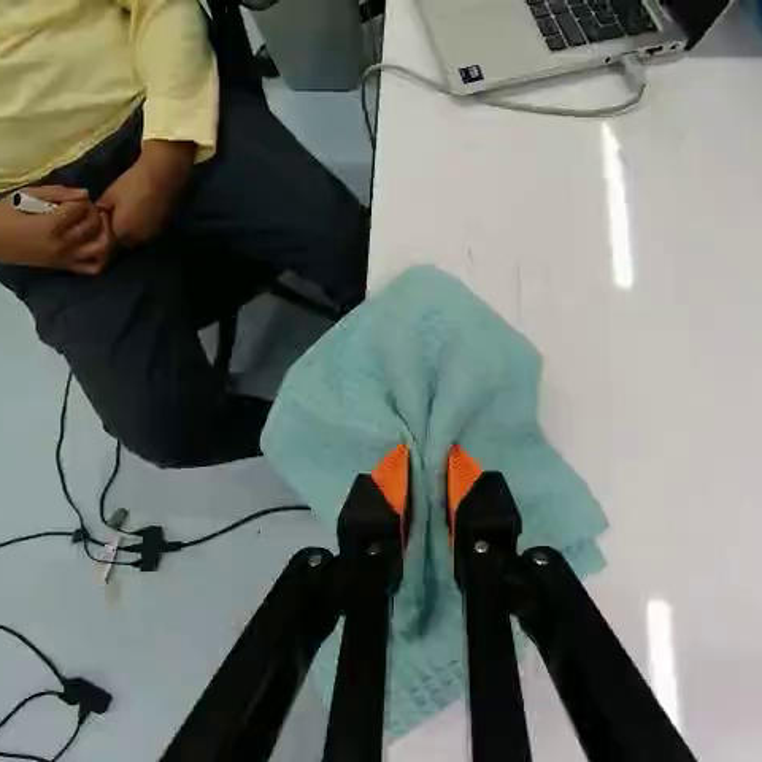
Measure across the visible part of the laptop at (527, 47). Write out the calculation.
Real size ≈ 23.5 cm
Opposite edges: (435, 47), (691, 47)
Apparent size = 691 - 435 = 256 px
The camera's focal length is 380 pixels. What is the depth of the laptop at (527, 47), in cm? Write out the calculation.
Depth = focal length × real size / apparent size = 380 × 23.5 / 256 = 34.9 cm
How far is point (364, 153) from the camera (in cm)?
128.4
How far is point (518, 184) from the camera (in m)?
0.311
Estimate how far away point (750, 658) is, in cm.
21.5
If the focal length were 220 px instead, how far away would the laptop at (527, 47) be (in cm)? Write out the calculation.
Depth = focal length × real size / apparent size = 220 × 23.5 / 256 = 20.2 cm
